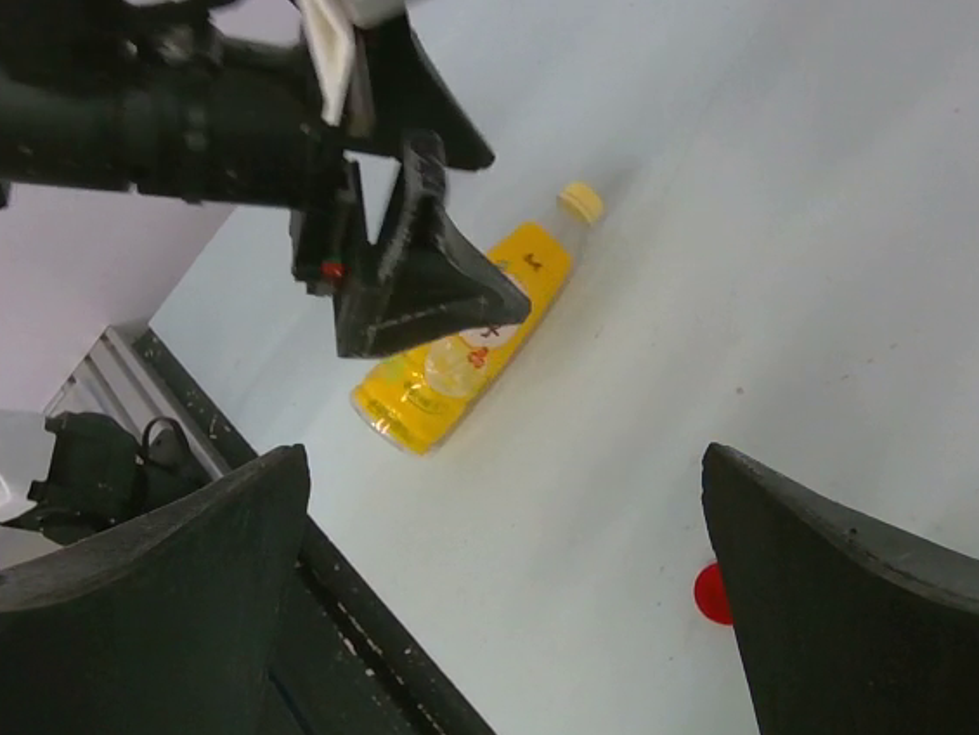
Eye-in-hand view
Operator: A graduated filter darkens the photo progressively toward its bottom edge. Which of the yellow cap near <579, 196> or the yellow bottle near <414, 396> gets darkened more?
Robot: The yellow bottle
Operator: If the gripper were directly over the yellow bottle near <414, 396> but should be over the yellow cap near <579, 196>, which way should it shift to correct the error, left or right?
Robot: Right
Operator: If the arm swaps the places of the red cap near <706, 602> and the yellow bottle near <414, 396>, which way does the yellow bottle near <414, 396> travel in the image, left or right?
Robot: Right
